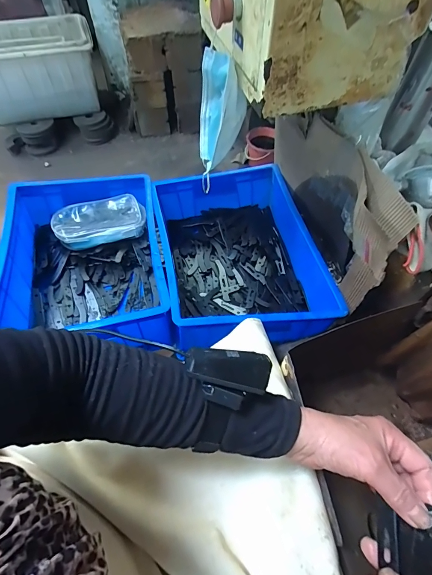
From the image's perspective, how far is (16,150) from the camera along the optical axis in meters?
2.011

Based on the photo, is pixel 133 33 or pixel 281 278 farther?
pixel 133 33

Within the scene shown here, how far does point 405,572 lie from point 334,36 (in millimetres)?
518

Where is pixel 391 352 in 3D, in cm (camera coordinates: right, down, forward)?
(28.1, 10.5, 53.4)

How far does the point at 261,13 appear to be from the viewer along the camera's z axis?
1.196ft

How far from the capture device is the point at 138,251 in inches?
30.29

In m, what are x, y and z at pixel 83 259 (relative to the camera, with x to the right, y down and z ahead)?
(-0.302, -0.065, 0.761)

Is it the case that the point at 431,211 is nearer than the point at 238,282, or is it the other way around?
the point at 431,211

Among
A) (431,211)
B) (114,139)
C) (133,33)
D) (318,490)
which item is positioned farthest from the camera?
(114,139)

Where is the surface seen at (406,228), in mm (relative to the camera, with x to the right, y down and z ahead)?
(254, -79, 443)

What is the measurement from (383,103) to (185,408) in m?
0.478

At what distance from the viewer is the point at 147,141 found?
2.056 metres

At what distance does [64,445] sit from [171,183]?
1.957ft

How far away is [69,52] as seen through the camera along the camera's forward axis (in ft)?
5.720

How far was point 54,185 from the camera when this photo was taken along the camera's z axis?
748 mm

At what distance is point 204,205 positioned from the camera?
838mm

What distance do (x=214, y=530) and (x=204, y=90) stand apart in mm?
594

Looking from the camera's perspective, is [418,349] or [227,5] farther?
[418,349]

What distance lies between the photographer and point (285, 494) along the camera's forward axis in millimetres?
361

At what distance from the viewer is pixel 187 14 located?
1799 millimetres

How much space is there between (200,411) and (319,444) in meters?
0.106

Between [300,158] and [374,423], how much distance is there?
0.540m

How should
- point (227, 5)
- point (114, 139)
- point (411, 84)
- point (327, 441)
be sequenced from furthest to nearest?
point (114, 139), point (411, 84), point (227, 5), point (327, 441)
